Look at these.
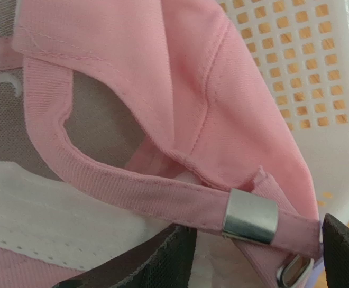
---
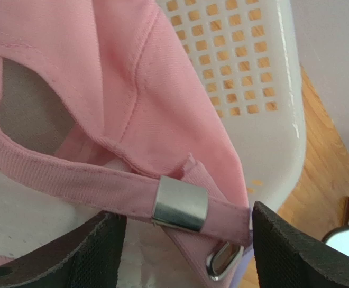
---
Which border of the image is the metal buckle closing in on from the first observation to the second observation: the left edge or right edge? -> left edge
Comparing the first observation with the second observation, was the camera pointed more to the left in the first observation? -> yes
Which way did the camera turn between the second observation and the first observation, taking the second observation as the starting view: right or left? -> left
